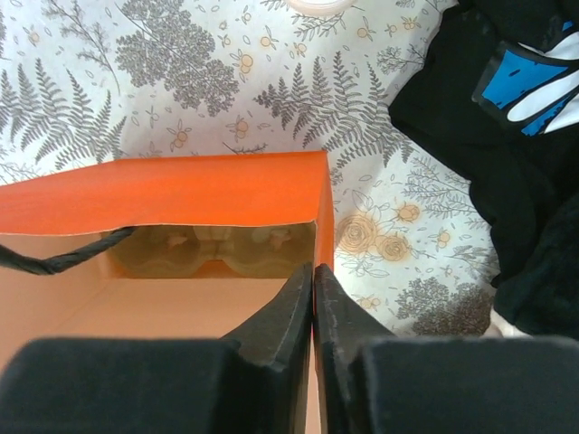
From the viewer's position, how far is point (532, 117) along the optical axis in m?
0.33

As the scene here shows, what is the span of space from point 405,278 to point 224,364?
392mm

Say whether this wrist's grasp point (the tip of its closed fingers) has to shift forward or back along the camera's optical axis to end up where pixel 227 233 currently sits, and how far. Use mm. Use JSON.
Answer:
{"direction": "forward", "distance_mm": 216}

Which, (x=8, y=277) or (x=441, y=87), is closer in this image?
(x=8, y=277)

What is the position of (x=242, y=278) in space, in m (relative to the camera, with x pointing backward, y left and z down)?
(-0.367, 0.044, 0.058)

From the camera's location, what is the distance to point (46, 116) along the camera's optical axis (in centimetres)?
40.2

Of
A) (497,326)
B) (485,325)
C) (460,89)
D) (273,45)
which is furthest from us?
(485,325)

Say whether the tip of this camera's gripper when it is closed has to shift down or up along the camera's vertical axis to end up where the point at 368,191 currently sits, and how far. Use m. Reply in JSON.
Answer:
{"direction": "up", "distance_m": 0.045}

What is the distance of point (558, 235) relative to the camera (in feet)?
0.99

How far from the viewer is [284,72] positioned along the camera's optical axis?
36.7 cm

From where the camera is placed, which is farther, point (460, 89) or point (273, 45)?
point (273, 45)

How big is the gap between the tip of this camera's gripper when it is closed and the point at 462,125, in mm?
234

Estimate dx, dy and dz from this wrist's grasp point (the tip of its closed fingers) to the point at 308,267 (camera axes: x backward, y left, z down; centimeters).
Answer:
(1.1, 0.2, -0.2)

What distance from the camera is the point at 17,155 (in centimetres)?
41.6

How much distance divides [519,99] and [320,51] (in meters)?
0.18

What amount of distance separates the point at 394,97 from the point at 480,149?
0.300 feet

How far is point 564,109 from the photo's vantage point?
325 mm

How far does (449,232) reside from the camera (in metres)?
0.38

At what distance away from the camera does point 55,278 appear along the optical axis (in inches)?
12.28

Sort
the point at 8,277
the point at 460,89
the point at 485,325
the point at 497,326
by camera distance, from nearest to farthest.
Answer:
1. the point at 8,277
2. the point at 460,89
3. the point at 497,326
4. the point at 485,325

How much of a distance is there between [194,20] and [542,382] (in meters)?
0.40

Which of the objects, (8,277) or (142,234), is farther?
(142,234)

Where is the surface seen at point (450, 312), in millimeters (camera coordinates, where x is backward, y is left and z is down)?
(-403, -171, 101)

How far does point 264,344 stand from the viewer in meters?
0.07

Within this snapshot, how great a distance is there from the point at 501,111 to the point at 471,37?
2.54 inches

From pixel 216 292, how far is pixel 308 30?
0.822 ft

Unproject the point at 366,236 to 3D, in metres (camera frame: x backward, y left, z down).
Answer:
(-0.394, -0.079, 0.020)
